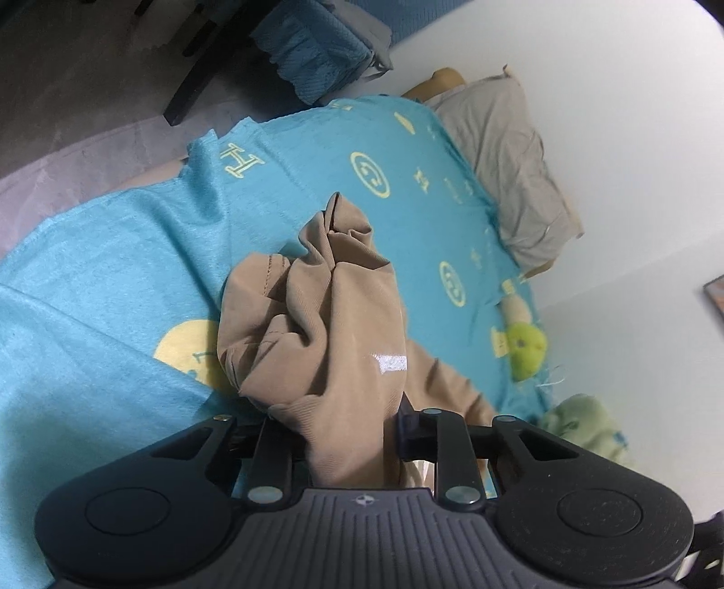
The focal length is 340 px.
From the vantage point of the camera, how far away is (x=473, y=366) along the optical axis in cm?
46.7

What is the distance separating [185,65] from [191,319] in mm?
1078

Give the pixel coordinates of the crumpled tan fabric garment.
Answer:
(317,308)

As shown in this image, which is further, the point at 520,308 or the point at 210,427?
the point at 520,308

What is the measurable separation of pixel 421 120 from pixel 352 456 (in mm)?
920

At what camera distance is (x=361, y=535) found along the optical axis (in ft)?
0.165

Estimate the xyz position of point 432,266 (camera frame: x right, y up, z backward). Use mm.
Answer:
(96, 74, -477)

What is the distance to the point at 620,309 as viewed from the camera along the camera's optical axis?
110.9 cm

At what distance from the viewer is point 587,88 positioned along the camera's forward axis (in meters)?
0.809

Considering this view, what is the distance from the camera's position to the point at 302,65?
28.35 inches

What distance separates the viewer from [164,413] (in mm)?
132

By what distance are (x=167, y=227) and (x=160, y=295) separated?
0.046 metres

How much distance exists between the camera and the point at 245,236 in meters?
0.218

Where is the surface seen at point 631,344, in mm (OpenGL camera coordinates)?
(980, -96, -975)

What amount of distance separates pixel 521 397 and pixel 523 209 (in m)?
0.639

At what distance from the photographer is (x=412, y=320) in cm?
37.1

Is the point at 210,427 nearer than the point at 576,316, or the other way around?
the point at 210,427

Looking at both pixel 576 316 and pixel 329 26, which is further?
pixel 576 316
